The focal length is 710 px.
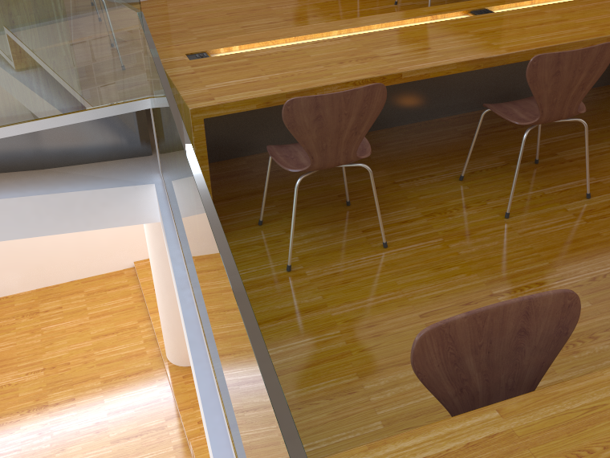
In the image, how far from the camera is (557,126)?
376 cm

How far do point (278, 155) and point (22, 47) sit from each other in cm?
120

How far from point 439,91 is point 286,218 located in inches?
50.6

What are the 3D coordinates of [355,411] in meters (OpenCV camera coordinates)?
(0.15, 0.54, 2.13)

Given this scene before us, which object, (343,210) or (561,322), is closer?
(561,322)

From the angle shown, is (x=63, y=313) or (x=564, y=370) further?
(x=63, y=313)

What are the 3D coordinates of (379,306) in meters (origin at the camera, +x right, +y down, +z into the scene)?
(0.26, 0.28, 2.54)

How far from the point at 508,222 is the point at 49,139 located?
85.4 inches

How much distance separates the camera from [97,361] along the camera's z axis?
6705 millimetres

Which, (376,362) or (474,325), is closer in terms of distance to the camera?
(474,325)

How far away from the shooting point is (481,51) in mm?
2987

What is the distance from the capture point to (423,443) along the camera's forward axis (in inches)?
49.6

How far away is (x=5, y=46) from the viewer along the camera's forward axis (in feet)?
9.53

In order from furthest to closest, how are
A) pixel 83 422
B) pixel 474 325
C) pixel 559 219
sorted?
pixel 83 422
pixel 559 219
pixel 474 325

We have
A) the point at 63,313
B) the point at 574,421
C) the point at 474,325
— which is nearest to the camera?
the point at 574,421

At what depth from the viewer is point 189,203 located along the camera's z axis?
2044 mm

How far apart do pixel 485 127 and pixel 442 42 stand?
0.81 metres

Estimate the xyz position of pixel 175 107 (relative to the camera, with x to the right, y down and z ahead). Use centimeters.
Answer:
(-40, -37, 216)

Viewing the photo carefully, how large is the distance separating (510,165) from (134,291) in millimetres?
5161

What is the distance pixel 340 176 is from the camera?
337 cm

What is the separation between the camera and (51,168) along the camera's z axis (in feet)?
11.5

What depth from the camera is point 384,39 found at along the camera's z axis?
3158mm

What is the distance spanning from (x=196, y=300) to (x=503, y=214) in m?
1.36
